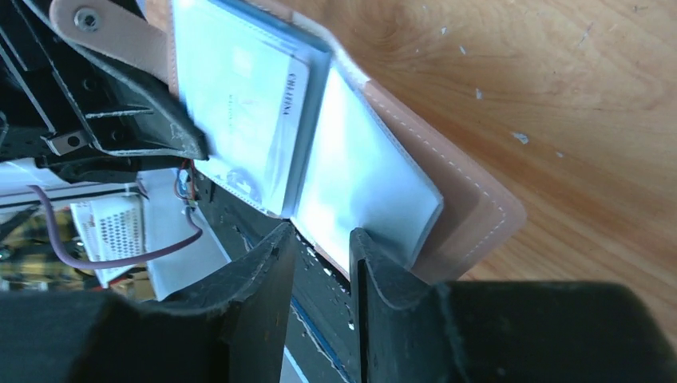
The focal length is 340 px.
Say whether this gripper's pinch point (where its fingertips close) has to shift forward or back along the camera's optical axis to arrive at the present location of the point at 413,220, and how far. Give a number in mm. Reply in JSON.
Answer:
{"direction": "back", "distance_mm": 38}

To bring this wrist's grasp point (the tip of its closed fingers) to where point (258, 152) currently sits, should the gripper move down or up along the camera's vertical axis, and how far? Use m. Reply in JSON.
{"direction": "up", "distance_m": 0.034}

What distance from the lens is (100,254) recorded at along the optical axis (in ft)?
2.629

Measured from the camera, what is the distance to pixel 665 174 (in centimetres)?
10.6

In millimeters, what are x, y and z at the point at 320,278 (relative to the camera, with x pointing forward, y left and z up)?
(267, 11, -69)

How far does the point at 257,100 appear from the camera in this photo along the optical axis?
0.441ft

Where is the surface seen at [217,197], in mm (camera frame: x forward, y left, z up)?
(405, 139, -9)

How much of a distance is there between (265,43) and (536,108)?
0.342 ft

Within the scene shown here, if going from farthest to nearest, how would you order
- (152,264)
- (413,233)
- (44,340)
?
(152,264)
(413,233)
(44,340)

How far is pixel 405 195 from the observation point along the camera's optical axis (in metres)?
0.111

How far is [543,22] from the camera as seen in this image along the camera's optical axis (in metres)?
0.125

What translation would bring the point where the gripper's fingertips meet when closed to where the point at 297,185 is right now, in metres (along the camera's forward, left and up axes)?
(0.007, 0.011, 0.020)

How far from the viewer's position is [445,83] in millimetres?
159

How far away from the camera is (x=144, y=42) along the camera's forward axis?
156 mm

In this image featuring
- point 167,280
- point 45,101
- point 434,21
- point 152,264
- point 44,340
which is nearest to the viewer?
point 44,340

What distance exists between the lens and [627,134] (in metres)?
0.111

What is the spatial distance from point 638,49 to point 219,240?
0.412 metres

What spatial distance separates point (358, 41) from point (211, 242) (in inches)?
13.58

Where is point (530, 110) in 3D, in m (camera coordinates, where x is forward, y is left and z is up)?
(0.133, -0.076, 0.031)

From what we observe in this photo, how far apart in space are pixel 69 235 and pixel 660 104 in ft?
5.285

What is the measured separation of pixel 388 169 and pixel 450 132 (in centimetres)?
6.4

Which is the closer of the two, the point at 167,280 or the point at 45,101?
the point at 45,101

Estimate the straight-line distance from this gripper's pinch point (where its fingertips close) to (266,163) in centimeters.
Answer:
3.9

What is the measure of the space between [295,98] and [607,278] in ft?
0.425

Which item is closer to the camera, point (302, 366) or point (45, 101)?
point (45, 101)

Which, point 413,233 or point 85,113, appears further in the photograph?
point 85,113

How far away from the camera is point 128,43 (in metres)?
0.152
